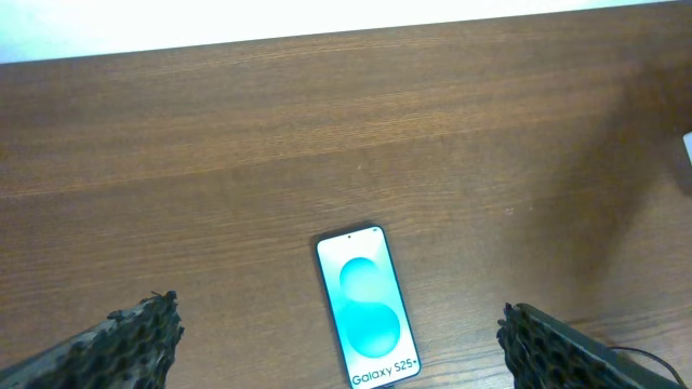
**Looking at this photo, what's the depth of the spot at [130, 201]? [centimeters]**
36

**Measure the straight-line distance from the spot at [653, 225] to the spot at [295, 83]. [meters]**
0.47

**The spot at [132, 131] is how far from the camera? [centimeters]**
37

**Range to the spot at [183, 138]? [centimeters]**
38

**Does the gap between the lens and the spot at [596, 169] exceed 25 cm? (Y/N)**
Y.

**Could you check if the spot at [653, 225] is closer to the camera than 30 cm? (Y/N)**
N.

